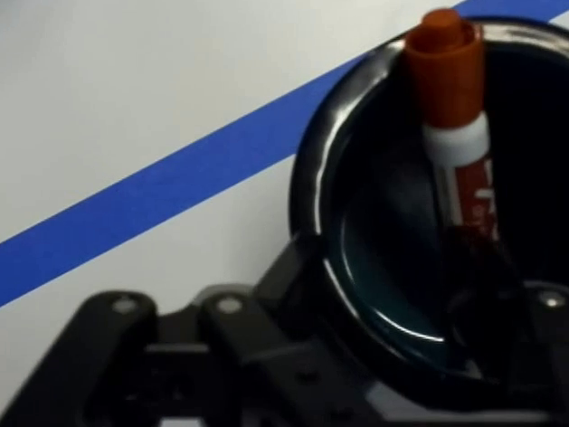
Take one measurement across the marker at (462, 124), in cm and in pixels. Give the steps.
True span: about 1.6 cm
Endpoints: (424, 128), (487, 123)
Span in pixels = sqrt((487 - 424)^2 + (128 - 123)^2) = 63 px
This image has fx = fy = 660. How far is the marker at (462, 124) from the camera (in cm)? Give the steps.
Depth = focal length * true span / span in pixels = 660 * 1.6 / 63 = 16.8 cm
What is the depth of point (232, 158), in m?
0.271
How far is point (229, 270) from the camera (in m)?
0.264
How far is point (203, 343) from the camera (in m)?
0.117
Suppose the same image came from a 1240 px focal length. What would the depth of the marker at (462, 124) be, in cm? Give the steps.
Depth = focal length * true span / span in pixels = 1240 * 1.6 / 63 = 31.5 cm
